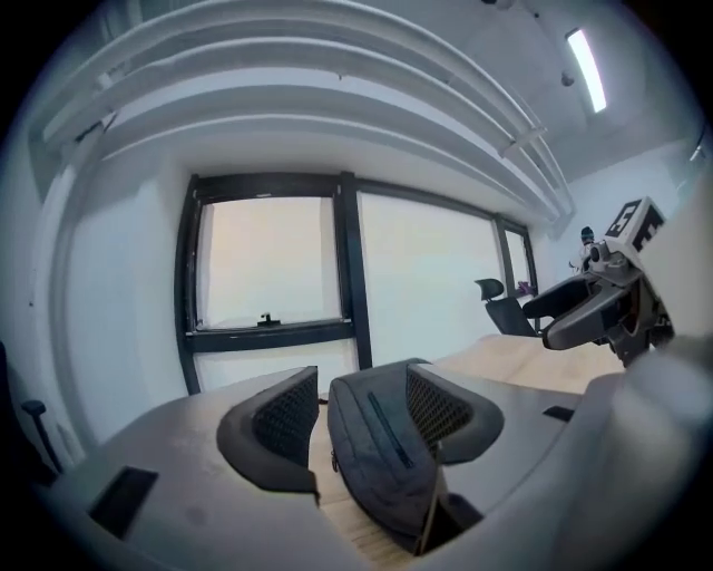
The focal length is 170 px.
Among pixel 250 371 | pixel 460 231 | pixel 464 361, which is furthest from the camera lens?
pixel 460 231

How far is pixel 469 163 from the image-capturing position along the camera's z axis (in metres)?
0.962

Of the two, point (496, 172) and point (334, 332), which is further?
point (496, 172)

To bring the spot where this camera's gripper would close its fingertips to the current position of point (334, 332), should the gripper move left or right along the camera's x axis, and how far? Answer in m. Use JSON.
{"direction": "left", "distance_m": 0.128}

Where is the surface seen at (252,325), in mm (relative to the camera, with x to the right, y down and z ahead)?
(-533, 200, 747)

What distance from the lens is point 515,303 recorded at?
1027 mm

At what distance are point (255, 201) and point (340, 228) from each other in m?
0.492

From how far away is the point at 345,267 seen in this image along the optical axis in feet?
2.760

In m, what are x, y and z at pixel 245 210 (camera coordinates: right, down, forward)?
(-0.604, -0.400, 0.754)

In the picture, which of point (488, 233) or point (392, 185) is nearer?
point (392, 185)

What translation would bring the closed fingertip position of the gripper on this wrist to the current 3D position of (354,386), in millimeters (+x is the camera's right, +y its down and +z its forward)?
(-18, 183, 247)

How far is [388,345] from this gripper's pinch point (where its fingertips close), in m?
0.896

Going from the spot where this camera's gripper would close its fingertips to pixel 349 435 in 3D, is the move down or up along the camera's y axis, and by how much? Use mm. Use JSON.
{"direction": "down", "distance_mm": 222}

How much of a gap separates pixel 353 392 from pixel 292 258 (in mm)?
710

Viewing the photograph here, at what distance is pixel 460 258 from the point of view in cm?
119.4

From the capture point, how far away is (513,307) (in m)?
1.000

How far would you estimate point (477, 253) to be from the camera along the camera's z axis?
127.6 centimetres

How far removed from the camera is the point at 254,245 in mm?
773

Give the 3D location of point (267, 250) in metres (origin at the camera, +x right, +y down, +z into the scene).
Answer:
(-0.469, -0.180, 0.796)

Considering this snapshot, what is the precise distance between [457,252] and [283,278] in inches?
48.55

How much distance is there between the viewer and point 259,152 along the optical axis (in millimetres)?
618

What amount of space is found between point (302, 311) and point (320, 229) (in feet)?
1.492

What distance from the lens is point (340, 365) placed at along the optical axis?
0.836m

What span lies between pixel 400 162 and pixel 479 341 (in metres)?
1.063

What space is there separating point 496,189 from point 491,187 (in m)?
0.085

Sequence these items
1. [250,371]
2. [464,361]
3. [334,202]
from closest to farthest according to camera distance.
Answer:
[464,361] < [250,371] < [334,202]

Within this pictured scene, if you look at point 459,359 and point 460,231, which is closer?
point 459,359
